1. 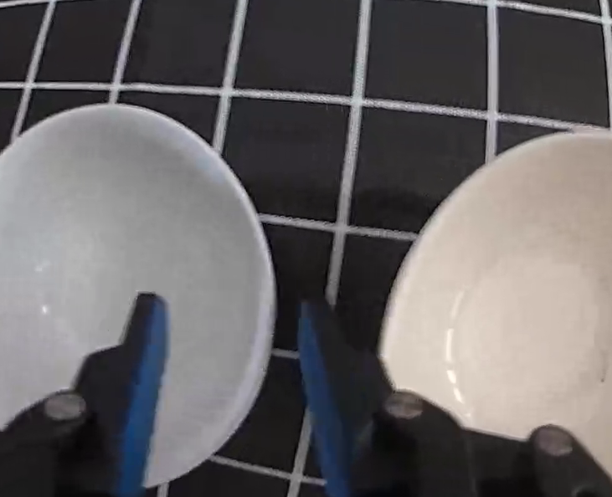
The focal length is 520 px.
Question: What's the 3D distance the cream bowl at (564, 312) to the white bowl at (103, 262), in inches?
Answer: The distance is about 6.0 inches.

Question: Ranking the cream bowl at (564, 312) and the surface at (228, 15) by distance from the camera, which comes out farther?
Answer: The surface at (228, 15) is further.

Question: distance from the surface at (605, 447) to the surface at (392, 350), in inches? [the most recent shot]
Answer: My estimate is 3.6 inches.

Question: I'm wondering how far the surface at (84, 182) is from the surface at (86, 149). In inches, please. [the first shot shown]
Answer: 0.6 inches

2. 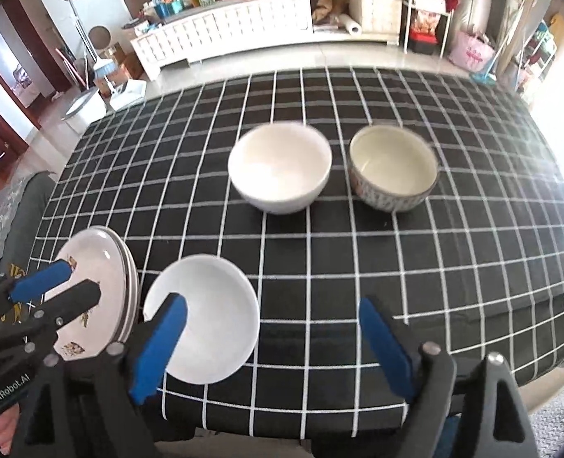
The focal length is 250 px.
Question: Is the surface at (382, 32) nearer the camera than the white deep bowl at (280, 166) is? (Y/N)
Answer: N.

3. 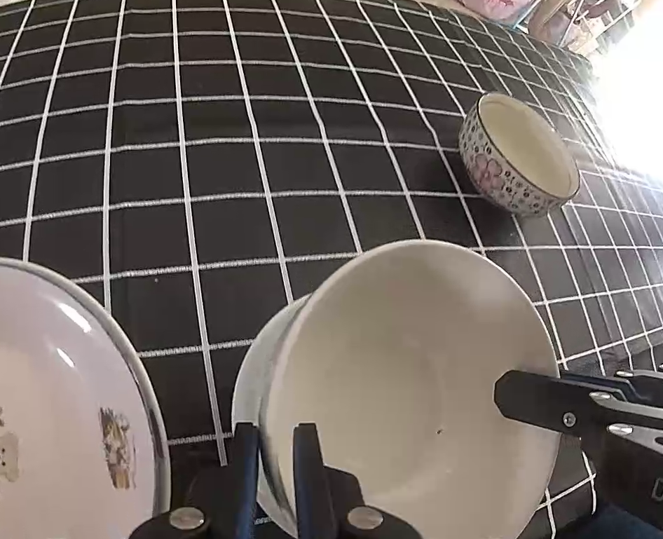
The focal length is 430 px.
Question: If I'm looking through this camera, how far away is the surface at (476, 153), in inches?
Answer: Approximately 11.8 inches.

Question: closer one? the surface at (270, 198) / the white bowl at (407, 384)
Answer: It's the white bowl at (407, 384).

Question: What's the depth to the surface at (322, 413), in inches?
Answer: It's roughly 5.9 inches from the lens.

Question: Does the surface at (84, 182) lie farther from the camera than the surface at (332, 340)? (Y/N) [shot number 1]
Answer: Y.

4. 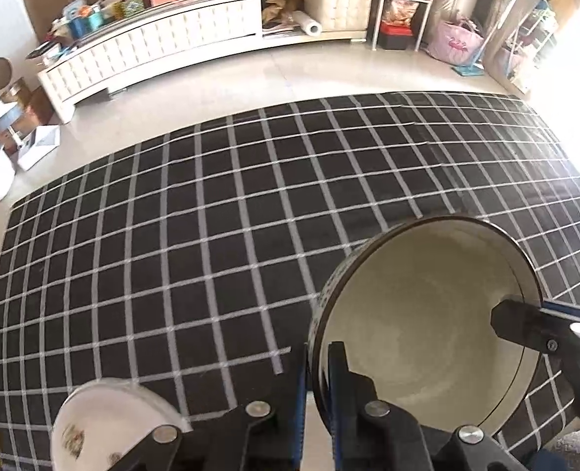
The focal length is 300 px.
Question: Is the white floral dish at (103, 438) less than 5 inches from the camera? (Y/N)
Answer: N.

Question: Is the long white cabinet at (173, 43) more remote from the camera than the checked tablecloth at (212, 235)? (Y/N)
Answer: Y.

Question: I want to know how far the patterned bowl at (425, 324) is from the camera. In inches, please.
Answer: The camera is 5.2 inches from the patterned bowl at (425, 324).

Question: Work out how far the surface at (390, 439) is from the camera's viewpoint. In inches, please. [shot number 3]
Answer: 6.3 inches from the camera.

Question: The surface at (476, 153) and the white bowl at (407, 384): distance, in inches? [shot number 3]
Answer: About 8.0 inches apart.

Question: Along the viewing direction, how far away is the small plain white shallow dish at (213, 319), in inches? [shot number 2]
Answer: Its depth is about 9.5 inches.

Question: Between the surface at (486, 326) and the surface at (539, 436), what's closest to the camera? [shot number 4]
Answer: The surface at (486, 326) is the nearer one.

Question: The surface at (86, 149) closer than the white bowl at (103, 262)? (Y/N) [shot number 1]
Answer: Y.

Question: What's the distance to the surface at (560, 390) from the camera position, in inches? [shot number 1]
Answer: I'd say 5.9 inches.

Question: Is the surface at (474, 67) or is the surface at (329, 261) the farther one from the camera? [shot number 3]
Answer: My answer is the surface at (474, 67).

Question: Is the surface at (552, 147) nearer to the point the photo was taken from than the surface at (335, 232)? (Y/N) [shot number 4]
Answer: N.

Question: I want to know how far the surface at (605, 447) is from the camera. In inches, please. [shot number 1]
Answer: 5.4 inches.

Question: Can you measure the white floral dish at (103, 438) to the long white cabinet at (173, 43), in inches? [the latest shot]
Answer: They're about 61.3 inches apart.

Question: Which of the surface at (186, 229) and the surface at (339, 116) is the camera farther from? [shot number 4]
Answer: The surface at (339, 116) is the more distant one.

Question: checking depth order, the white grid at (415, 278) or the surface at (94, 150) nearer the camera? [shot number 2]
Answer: The closer one is the white grid at (415, 278).

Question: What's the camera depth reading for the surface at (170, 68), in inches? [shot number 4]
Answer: 51.3 inches from the camera.

